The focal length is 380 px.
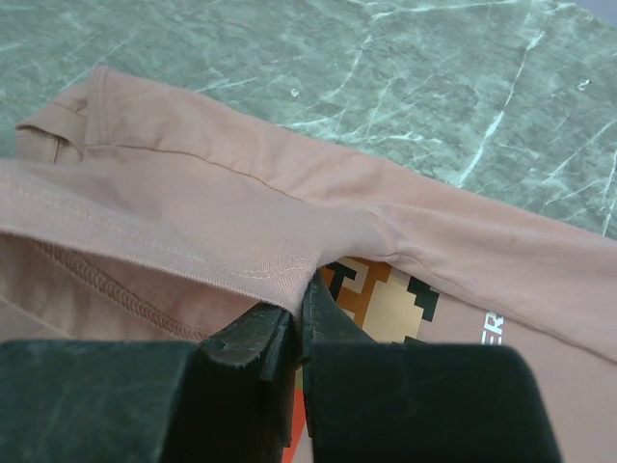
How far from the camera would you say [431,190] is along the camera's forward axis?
0.27 metres

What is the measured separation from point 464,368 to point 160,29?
36.9cm

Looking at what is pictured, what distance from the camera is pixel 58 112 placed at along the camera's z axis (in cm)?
27.7

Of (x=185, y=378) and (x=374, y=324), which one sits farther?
(x=374, y=324)

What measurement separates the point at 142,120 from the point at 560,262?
314 millimetres

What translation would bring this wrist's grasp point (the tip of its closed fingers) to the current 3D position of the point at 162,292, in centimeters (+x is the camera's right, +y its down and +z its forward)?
(-8.3, 1.8, 6.8)

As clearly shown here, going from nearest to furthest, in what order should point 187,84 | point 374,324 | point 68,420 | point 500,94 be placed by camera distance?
point 68,420
point 374,324
point 187,84
point 500,94

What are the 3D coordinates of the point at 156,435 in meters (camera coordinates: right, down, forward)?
(-0.012, 0.016, 0.029)

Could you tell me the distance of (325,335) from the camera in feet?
0.27

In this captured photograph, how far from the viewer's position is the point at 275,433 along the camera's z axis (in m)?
0.07

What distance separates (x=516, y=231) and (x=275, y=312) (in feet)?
0.73

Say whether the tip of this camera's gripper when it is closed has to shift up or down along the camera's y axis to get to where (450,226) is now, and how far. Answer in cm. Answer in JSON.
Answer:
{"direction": "up", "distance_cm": 2.1}

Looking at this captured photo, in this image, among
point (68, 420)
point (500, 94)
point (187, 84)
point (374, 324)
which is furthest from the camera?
point (500, 94)

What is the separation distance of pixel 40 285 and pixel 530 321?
0.30 metres

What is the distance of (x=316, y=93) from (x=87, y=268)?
208mm

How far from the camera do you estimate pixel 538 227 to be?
26.8 cm

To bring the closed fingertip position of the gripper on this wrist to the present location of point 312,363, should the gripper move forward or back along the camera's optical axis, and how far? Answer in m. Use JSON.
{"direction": "back", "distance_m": 0.115}

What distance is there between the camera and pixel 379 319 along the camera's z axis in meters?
0.24

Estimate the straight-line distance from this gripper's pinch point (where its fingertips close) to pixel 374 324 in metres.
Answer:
0.11

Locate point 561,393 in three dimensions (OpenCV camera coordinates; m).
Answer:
(0.154, 0.103, 0.235)

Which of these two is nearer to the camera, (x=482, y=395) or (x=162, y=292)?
(x=482, y=395)

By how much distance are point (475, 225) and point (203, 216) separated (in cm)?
17.9

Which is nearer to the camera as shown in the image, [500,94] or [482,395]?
[482,395]

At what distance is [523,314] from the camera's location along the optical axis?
0.25 meters

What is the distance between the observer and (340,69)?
317mm

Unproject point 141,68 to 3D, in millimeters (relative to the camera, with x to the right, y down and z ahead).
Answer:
(-141, -129, 302)

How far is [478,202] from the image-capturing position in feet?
0.89
